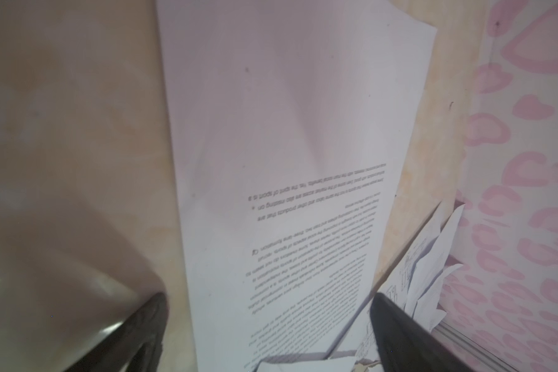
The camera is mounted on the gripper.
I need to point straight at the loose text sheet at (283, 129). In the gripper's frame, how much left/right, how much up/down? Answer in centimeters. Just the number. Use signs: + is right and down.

[0.9, -6.4]

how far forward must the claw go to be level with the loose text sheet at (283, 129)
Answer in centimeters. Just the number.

4.8

